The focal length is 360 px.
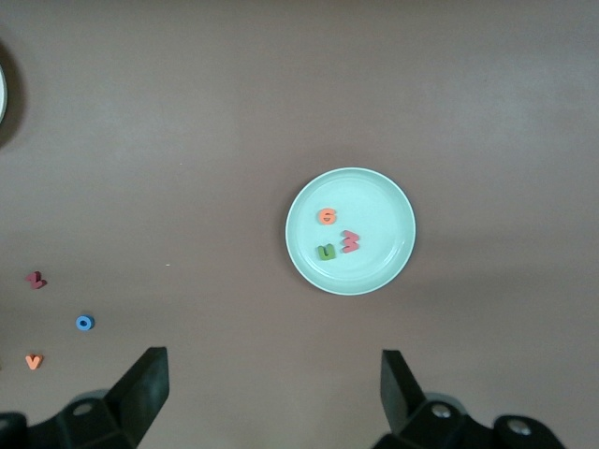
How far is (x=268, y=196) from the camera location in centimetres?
56.9

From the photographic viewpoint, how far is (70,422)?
0.10 m

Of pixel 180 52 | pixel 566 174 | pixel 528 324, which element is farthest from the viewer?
pixel 528 324

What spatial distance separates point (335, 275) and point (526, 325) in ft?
1.11

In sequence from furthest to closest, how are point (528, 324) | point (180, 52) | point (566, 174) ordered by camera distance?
point (528, 324) → point (566, 174) → point (180, 52)

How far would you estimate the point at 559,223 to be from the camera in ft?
1.90

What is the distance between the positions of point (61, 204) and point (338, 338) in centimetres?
49.6

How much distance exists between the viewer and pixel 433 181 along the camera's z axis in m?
0.57

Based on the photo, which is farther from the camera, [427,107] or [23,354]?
[23,354]

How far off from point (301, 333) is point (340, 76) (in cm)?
41.3

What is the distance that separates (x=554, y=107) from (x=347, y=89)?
1.048 ft

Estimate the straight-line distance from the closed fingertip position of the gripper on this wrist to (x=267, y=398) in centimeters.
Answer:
52.2

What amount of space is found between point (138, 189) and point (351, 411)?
51.6 centimetres

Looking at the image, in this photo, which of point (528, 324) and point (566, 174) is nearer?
point (566, 174)

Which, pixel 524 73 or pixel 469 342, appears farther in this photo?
pixel 469 342

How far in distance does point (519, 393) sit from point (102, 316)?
2.382 feet

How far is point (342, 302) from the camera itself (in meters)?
0.60

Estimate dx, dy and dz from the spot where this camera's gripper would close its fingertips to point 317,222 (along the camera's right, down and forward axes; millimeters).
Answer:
(36, -66, 405)

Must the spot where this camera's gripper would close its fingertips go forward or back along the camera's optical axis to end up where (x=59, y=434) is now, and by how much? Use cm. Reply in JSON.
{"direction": "back", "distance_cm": 6.7}

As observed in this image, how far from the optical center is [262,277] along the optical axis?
59.0cm

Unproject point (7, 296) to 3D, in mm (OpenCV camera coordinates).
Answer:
(-485, 115, 590)

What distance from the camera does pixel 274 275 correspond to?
58.9 cm

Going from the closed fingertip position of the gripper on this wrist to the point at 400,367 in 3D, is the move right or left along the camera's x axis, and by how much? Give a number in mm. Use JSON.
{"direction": "right", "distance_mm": 46}

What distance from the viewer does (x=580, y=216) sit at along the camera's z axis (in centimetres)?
57.7

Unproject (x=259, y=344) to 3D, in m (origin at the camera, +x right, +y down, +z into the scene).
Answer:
(-0.071, 0.200, 0.608)

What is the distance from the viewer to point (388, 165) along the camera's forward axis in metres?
0.56

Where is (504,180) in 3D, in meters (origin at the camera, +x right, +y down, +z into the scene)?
(0.320, -0.072, 0.567)
